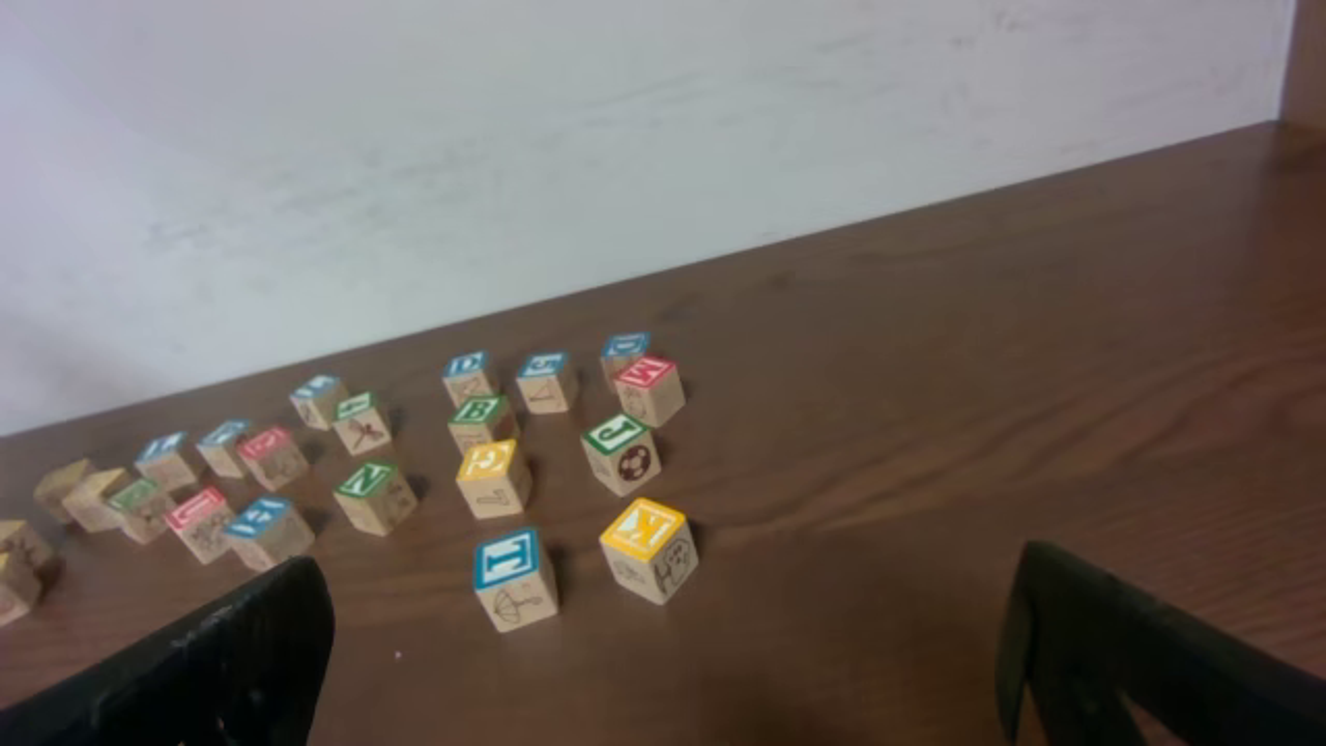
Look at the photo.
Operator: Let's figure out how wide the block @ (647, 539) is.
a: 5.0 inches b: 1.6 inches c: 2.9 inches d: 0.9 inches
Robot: b
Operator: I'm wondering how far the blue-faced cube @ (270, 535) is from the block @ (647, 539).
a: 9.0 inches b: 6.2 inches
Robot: a
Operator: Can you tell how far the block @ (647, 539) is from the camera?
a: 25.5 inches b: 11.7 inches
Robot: b
